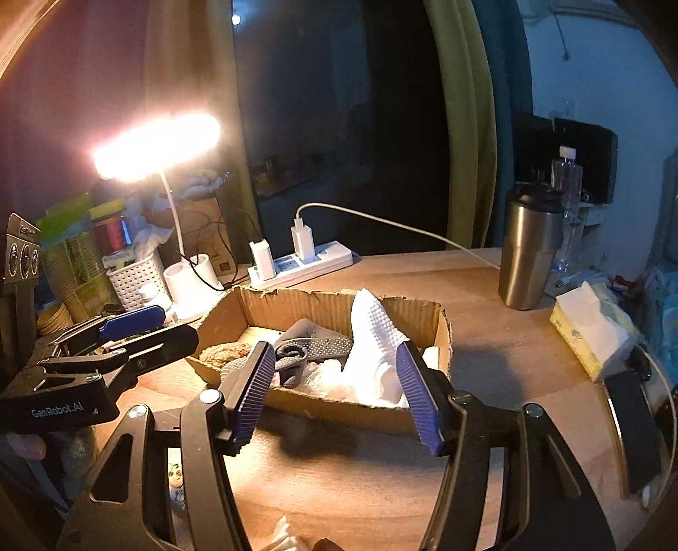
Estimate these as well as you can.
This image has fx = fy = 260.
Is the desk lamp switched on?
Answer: Yes, the lamp is glowing brightly.
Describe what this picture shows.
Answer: A gripper with blue-padded jaws reaches toward an open cardboard box of crumpled cloth-like items on a wooden desk, with a lamp, a power strip, a metal tumbler and a pack of tissues around it.
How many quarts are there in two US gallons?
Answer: There are 8 quarts in two US gallons.
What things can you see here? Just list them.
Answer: Gripper jaws, cardboard box, lamp, power strip, tumbler, tissues, phone, white basket, curtains
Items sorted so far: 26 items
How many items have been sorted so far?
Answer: So far, 26 items have been sorted.
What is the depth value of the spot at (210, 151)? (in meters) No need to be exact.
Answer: 0.47
